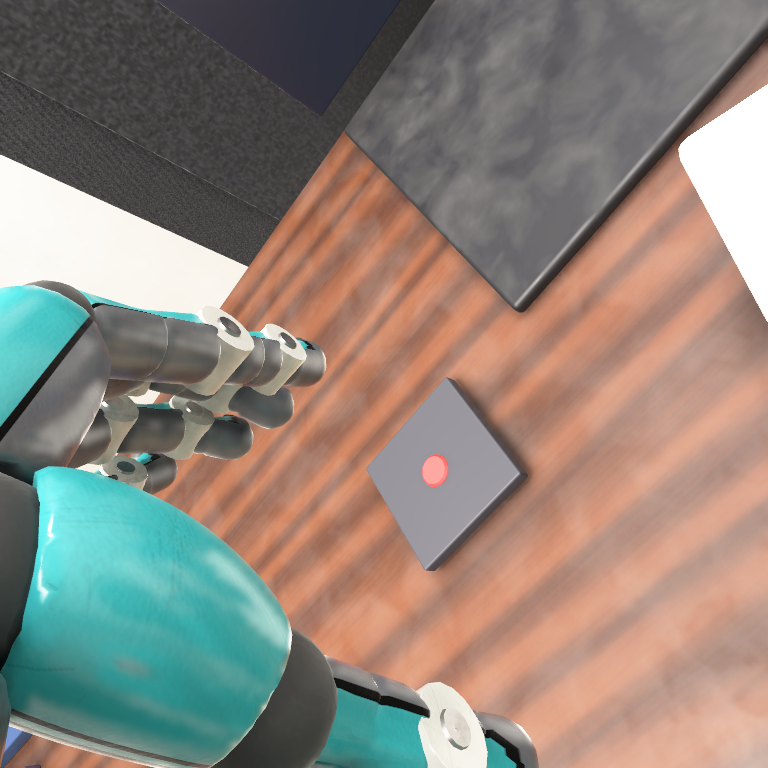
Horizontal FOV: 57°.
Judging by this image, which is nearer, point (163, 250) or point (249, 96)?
point (249, 96)

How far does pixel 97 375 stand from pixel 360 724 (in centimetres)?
4.5

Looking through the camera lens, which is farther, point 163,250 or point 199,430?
point 163,250

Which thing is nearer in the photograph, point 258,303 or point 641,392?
point 641,392

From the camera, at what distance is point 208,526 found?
2.525 feet

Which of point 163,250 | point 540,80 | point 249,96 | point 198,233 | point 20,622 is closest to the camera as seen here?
point 20,622

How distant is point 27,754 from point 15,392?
106.7cm

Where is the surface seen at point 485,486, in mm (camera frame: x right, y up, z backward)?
(75, -76, -517)

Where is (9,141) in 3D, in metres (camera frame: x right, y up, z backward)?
(-0.462, 0.299, -0.863)

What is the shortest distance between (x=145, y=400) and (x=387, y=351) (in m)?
1.60

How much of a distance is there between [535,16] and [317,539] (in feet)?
1.66

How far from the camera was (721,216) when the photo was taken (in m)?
0.34

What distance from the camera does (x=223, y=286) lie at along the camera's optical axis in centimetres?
193.4

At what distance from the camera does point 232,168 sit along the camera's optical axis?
99.4 cm

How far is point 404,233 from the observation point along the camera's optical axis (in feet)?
2.21

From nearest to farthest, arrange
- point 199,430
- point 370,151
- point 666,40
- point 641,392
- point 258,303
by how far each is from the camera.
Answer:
1. point 199,430
2. point 641,392
3. point 666,40
4. point 370,151
5. point 258,303

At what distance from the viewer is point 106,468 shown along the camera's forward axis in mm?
124

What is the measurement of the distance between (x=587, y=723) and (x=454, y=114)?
1.676 ft

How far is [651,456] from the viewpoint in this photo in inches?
18.11

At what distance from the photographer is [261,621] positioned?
62mm

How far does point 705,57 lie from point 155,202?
75.0cm

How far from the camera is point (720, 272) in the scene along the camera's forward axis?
0.46 m

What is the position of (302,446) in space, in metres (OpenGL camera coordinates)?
(-0.081, -0.062, -0.697)
